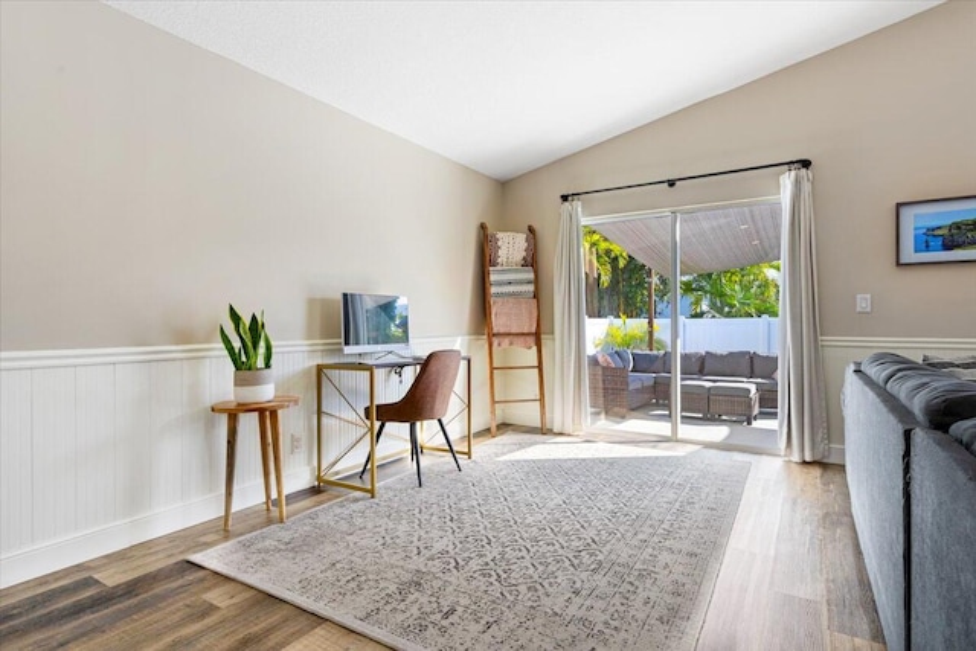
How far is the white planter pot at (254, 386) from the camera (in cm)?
264.3
